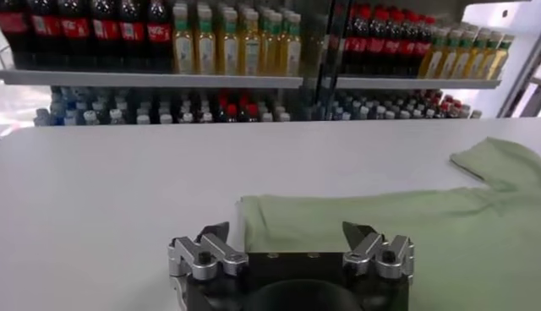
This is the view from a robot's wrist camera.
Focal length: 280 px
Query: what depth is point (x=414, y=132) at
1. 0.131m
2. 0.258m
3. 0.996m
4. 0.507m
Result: 4.
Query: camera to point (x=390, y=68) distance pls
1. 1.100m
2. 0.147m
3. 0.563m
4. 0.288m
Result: 1.
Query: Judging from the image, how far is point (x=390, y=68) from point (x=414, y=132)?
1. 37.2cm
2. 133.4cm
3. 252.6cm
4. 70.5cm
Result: 4.
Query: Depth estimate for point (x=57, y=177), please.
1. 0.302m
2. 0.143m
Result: 1.
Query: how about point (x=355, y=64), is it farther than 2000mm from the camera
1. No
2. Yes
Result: 1.
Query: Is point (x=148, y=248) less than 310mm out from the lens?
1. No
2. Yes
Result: 2.
